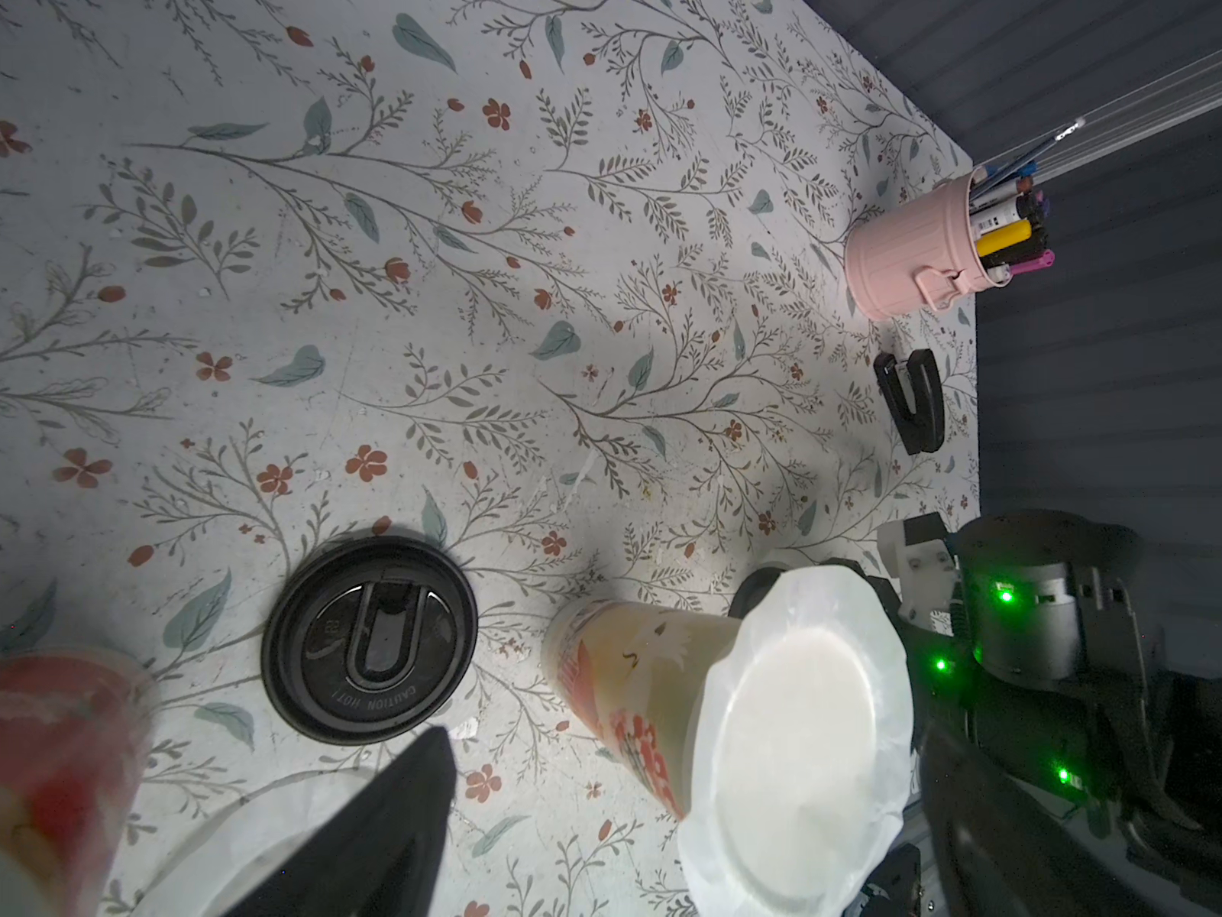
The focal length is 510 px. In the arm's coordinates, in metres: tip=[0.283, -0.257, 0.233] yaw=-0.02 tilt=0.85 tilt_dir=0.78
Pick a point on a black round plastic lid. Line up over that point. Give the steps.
Black round plastic lid: pixel (375, 622)
Going straight down, the gripper lands at: (429, 607)
Error right in the image ≈ -0.022 m
Error up in the image ≈ -0.004 m
Image right, in the arm's axes = (cos(yaw), sin(yaw)) = (cos(-0.02), sin(-0.02)) = (1.000, -0.020)
Image up, in the arm's axes = (-sin(yaw), cos(yaw)) = (0.020, 1.000)
Move = error right × image right + error up × image up = -0.022 × (1.000, -0.020) + (-0.004) × (0.020, 1.000) = (-0.022, -0.004) m
New position = tip + move = (0.283, -0.257) + (-0.022, -0.004) = (0.261, -0.261) m
Distance to move = √((-0.022)² + (-0.004)²) = 0.022 m
Lined up already (within 0.02 m)? 0.022 ≥ 0.02, so no
